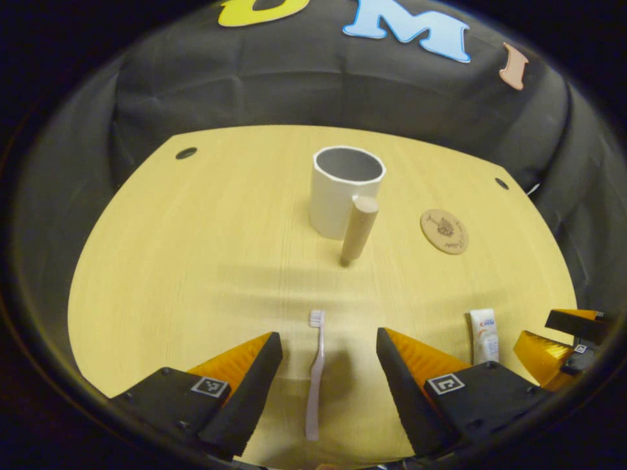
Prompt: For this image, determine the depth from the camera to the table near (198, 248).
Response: About 259 mm.

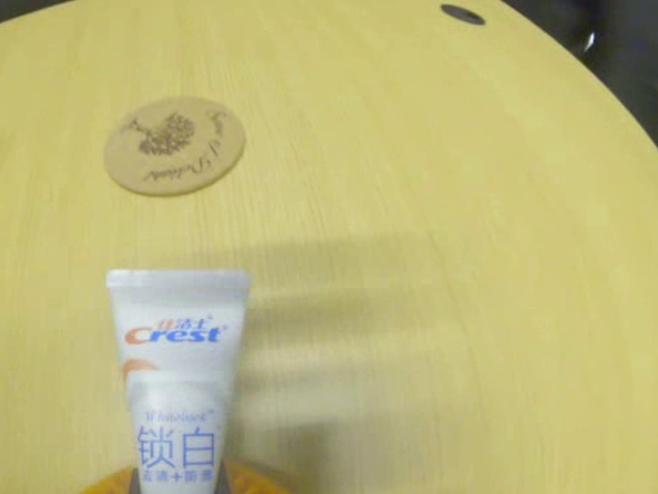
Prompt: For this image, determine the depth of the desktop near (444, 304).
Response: About 206 mm.

